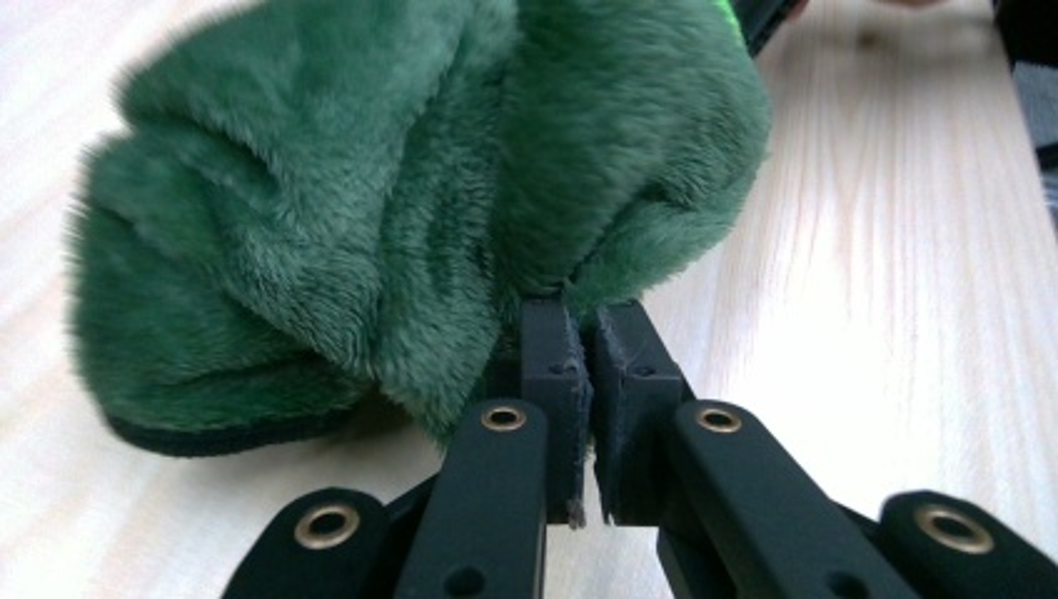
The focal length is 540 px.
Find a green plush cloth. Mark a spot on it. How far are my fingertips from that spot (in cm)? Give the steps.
Where the fingertips would meet: at (575, 335), depth: about 11.4 cm
Green plush cloth: at (395, 163), depth: about 10.8 cm
Ahead = object depth - fingertip depth = 10.8 - 11.4 = -0.6 cm
Right of the fingertips: about -3.6 cm
Down from the fingertips: about -3.5 cm
Straight-line distance = sqrt(ahead^2 + right^2 + down^2) = sqrt((-0.6)^2 + (-3.6)^2 + (-3.5)^2) = 5.1 cm
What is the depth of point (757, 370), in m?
0.15
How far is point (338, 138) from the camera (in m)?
0.10
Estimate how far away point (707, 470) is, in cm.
6.1
